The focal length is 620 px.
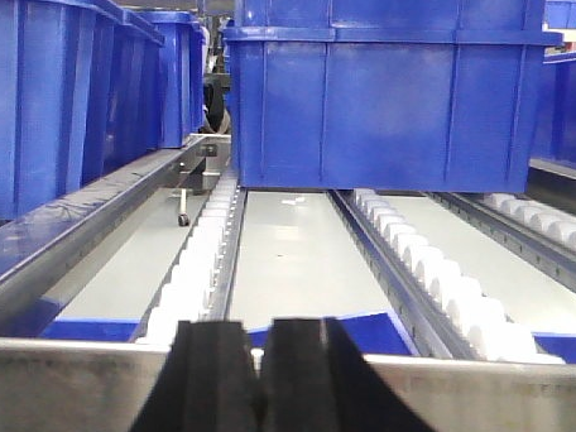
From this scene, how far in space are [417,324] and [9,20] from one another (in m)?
0.34

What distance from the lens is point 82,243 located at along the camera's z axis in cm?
37.6

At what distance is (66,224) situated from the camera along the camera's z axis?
0.36 m

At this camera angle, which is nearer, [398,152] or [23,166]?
[23,166]

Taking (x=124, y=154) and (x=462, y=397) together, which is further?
(x=124, y=154)

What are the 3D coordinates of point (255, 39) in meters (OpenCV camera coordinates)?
(-0.034, -0.187, 0.652)

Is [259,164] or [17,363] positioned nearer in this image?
[17,363]

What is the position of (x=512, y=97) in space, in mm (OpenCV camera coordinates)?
(234, -124, 666)

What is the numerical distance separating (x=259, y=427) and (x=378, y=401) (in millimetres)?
17

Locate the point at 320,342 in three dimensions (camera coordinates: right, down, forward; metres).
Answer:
(0.005, 0.021, 0.105)

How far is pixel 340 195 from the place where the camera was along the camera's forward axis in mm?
717

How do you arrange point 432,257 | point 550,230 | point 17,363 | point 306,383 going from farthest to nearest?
point 550,230
point 432,257
point 17,363
point 306,383

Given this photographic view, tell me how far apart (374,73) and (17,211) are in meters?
0.38

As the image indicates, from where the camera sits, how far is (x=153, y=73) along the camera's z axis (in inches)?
32.72

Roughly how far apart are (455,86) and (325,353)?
599 millimetres

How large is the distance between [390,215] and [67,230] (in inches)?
12.62

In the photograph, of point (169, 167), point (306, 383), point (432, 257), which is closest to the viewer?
point (306, 383)

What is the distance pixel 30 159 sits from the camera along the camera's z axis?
44.1 centimetres

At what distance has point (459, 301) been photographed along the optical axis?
0.36 m

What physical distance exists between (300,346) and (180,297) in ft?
0.74

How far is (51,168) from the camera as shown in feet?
1.46

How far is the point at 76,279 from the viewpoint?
36.7 cm

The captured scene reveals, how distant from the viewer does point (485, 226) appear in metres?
0.67
